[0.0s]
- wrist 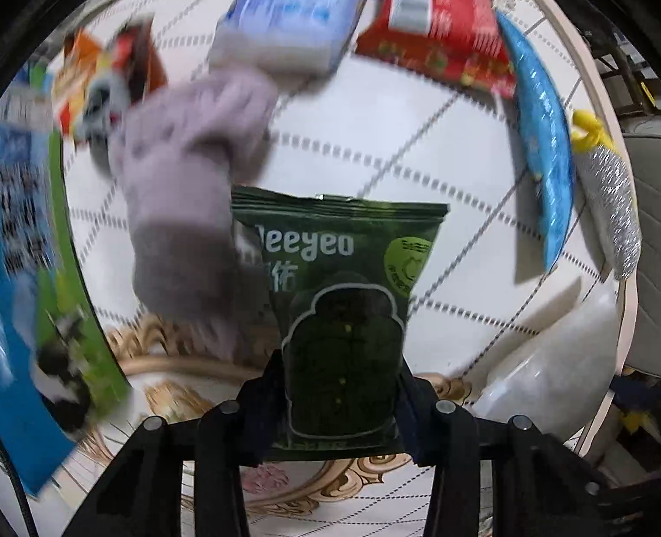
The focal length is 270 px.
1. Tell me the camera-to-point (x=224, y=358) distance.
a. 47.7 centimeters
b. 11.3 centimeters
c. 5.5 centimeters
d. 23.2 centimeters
b
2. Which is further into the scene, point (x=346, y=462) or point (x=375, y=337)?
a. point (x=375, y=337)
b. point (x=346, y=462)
b
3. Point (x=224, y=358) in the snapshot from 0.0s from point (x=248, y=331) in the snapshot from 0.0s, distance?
2.0 centimeters
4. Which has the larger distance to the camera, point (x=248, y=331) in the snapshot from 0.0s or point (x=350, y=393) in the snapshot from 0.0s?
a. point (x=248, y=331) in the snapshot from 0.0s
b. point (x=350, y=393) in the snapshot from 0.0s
a
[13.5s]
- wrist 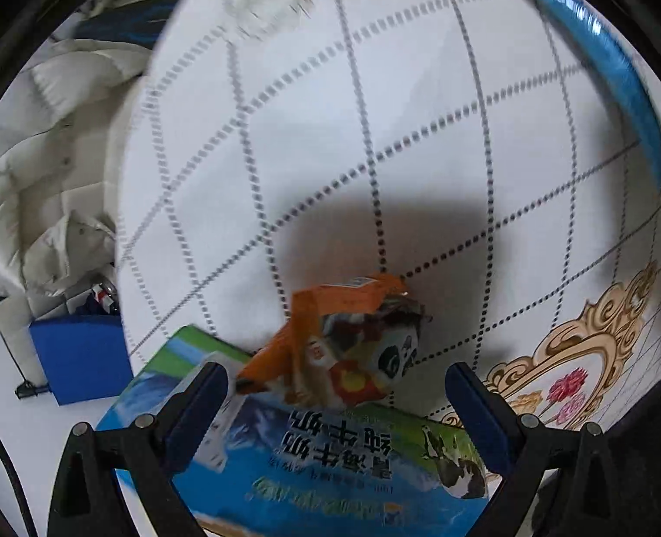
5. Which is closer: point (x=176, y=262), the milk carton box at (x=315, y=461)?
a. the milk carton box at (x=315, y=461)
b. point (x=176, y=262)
a
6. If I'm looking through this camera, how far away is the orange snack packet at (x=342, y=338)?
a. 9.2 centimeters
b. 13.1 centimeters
a
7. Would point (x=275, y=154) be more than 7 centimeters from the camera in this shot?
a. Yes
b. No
a
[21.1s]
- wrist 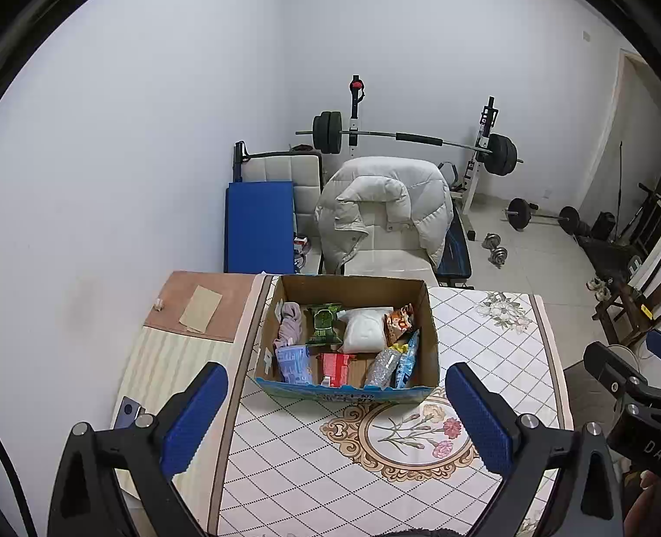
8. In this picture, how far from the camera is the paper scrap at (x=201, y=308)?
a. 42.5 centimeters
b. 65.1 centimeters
b
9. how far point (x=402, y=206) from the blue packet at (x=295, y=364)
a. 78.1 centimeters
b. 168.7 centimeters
a
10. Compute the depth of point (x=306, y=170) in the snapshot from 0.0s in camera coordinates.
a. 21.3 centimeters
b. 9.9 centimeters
b
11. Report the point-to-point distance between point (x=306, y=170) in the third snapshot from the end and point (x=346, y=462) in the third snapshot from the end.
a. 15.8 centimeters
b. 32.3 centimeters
a
